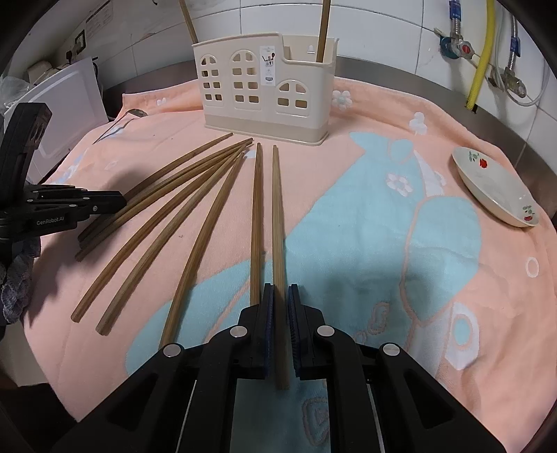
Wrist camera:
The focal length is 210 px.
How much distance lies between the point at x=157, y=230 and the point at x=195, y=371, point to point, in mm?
134 millimeters
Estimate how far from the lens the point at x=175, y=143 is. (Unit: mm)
266 millimeters
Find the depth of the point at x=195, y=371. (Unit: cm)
6.3 centimeters
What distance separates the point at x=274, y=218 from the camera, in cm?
16.7 centimeters
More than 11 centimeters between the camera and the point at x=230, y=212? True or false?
true
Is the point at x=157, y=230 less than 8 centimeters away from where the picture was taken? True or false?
false
